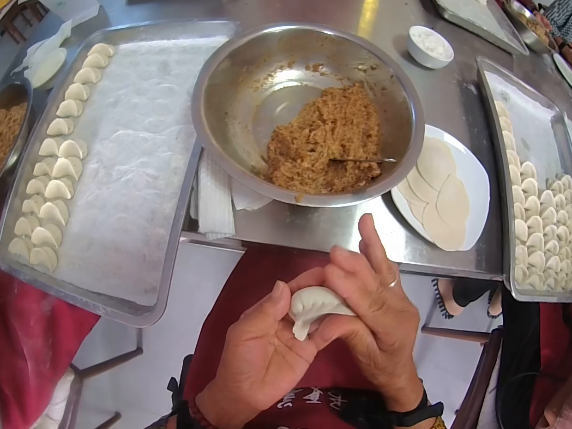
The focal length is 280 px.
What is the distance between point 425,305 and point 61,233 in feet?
3.707

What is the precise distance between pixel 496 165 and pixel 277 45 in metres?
0.435

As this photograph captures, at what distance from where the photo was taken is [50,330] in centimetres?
33.8

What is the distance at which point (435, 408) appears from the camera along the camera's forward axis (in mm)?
216

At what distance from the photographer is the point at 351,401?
26.1 cm

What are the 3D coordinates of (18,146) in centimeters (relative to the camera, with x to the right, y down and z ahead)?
(-45.2, -12.6, 31.0)

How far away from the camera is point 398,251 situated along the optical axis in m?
0.407

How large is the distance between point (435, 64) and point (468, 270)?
381 mm

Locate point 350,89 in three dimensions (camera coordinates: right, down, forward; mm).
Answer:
(100, -188, 391)

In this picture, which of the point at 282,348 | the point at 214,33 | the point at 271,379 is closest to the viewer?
the point at 271,379

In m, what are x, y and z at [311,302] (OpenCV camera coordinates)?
(0.021, 0.069, 0.216)

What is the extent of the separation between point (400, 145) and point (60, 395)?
80.9cm

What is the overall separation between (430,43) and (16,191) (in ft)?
2.651

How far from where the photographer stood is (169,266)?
0.289m

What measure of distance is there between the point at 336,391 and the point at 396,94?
40.5cm

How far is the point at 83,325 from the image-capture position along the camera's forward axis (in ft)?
1.505

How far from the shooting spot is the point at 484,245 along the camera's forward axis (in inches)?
14.79

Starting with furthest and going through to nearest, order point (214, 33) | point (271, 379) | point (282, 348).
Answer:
point (214, 33), point (282, 348), point (271, 379)

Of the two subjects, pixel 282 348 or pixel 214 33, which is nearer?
pixel 282 348

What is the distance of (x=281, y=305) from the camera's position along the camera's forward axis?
0.225 metres

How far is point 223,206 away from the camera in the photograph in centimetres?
34.0
